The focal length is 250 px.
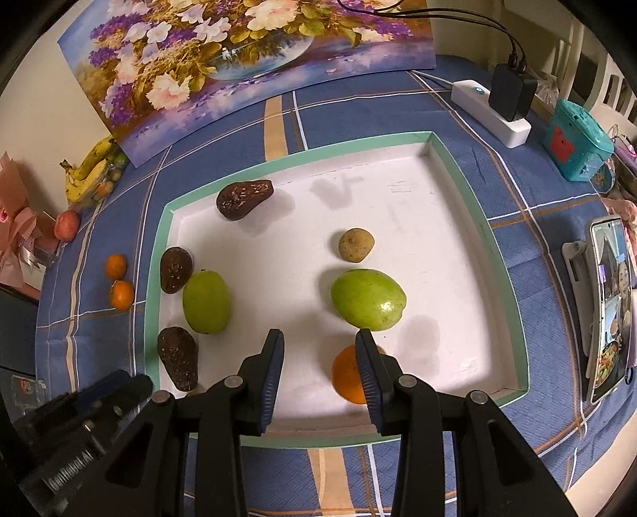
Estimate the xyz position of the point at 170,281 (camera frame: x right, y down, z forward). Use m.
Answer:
(-0.138, 0.008, 0.201)

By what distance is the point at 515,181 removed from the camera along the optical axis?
0.176 m

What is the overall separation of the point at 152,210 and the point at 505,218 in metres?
0.420

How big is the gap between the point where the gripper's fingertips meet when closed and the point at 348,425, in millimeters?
78

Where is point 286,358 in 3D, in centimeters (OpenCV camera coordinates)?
(-2.3, 6.4, 17.5)

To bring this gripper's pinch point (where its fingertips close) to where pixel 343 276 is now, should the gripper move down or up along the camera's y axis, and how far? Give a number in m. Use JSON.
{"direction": "up", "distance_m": 0.034}

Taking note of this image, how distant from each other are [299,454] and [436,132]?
0.339m

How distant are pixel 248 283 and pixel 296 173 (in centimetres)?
11.5

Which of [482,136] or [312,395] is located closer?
[312,395]

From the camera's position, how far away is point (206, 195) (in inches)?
9.15

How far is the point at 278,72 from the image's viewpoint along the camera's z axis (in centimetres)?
27.8

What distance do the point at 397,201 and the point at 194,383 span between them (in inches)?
9.28

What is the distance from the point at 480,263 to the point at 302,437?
18.6 centimetres

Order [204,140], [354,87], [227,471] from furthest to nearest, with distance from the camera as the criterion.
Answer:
[204,140], [354,87], [227,471]

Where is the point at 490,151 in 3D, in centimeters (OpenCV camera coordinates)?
(18.7, -13.2, 19.0)

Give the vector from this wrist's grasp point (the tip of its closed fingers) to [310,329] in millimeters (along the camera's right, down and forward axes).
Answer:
(-6, 6, 49)

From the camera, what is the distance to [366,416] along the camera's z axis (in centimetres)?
14.8

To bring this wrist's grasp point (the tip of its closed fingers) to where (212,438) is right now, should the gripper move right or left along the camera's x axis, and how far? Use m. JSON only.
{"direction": "left", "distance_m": 0.029}

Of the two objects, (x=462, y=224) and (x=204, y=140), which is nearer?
(x=462, y=224)

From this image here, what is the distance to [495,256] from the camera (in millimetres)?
141

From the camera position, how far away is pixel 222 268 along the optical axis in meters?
0.215

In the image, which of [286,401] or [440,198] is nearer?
[286,401]

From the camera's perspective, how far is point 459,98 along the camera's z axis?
0.733 ft

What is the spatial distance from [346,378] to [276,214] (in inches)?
6.19

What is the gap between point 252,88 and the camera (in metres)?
0.295

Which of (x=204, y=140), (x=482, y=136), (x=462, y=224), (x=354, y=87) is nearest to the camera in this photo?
(x=462, y=224)

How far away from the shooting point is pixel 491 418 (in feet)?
0.168
